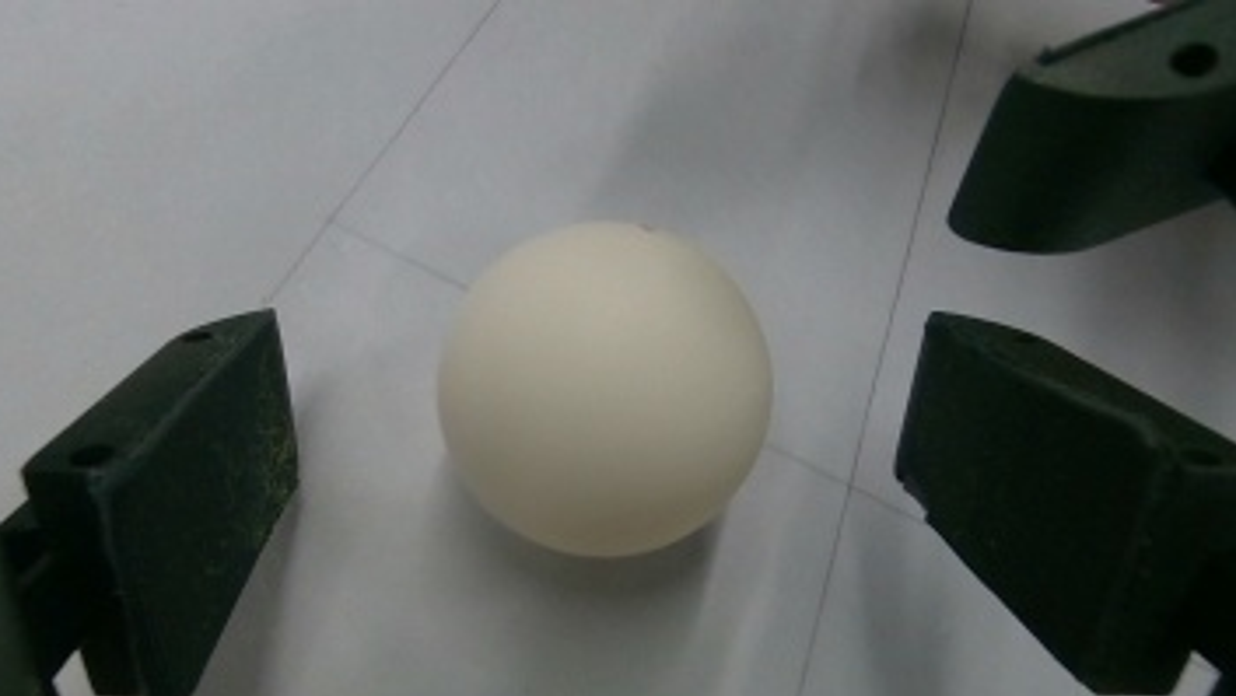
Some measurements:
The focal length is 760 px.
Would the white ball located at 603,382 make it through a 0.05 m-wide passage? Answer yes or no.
Yes

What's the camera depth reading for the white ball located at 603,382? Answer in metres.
0.075

